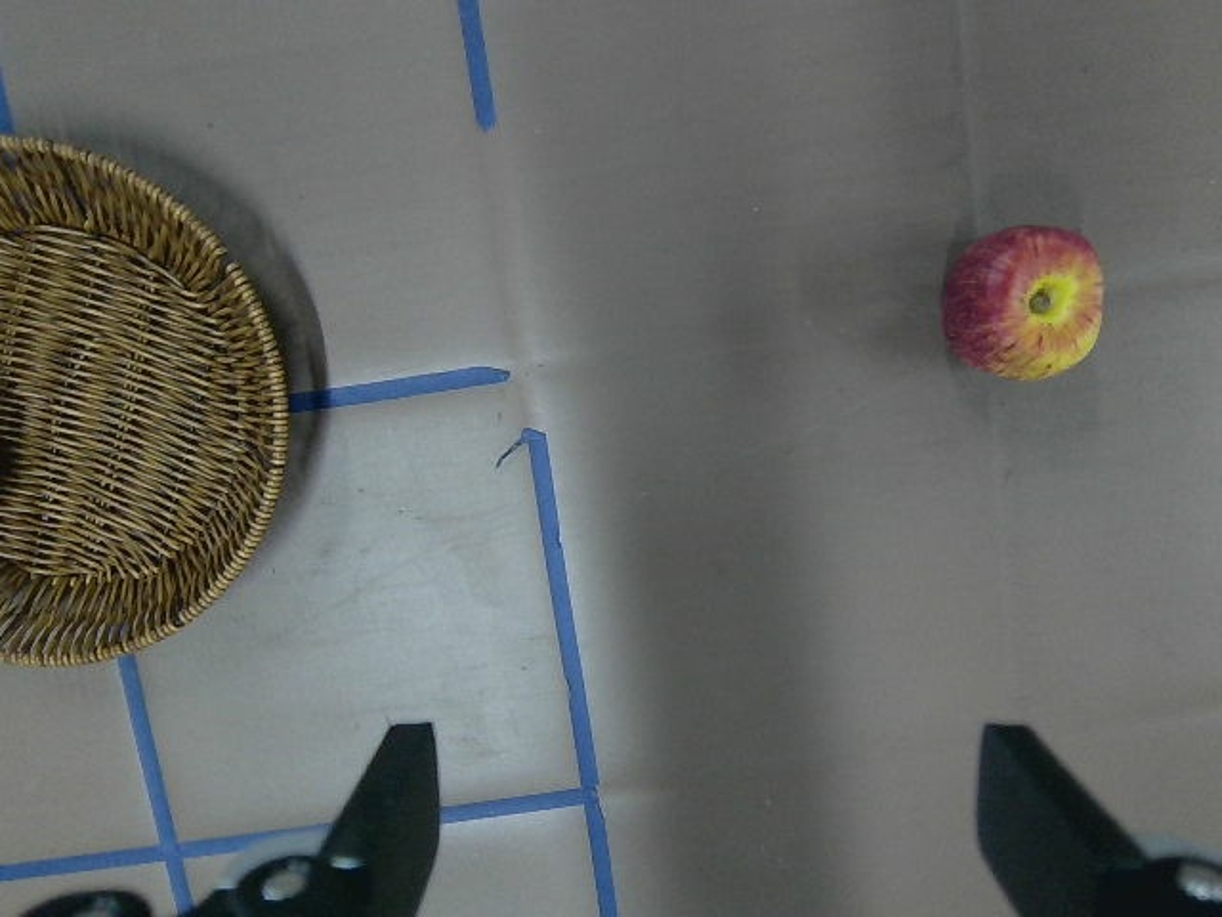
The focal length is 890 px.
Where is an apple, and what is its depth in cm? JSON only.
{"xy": [1024, 291], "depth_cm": 39.1}
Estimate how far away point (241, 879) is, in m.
0.102
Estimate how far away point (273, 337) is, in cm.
41.3
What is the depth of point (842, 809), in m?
0.487
